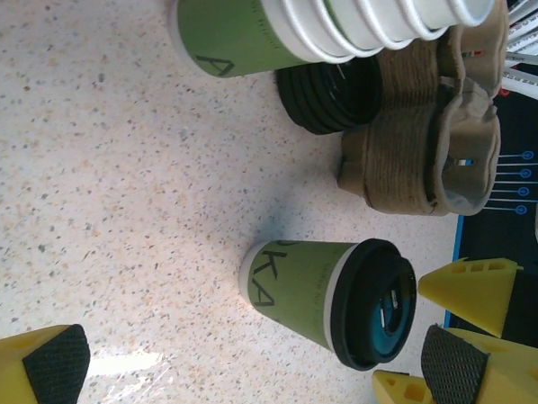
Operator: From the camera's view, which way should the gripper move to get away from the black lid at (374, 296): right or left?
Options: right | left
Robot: left
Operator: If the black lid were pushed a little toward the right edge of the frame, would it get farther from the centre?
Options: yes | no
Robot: yes
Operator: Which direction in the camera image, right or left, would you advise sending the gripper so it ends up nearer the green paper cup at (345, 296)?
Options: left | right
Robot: right
